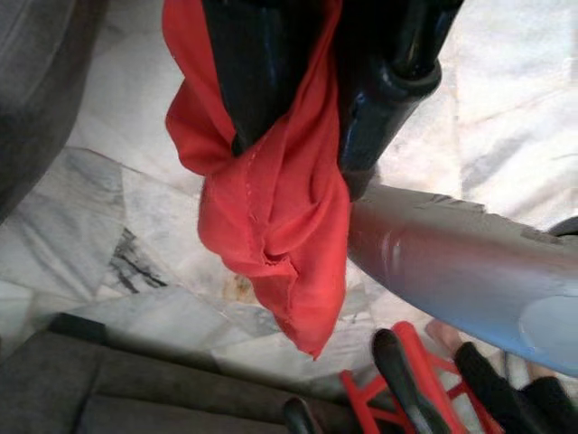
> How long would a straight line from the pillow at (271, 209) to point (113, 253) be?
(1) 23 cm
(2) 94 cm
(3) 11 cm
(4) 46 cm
(2)
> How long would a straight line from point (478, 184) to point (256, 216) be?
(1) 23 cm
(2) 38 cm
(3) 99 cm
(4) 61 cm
(3)
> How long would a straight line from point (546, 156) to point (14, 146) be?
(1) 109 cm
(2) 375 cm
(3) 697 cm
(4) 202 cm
(1)
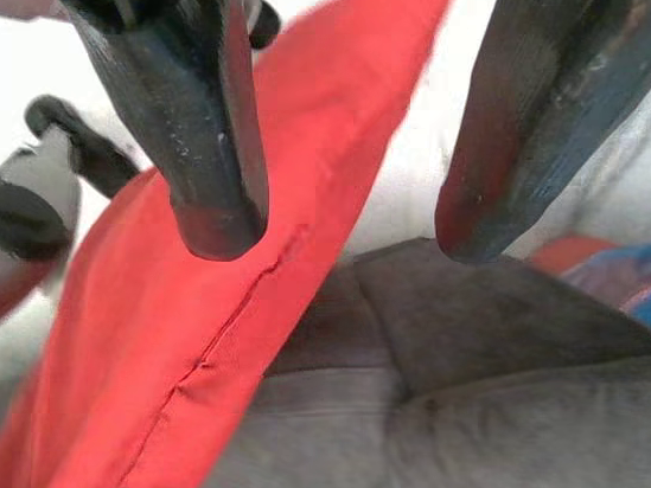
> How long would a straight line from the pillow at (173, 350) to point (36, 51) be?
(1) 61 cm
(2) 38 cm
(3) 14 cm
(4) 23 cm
(1)
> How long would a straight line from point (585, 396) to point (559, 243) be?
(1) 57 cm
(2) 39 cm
(1)
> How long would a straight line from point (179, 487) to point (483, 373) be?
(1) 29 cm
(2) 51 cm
(1)
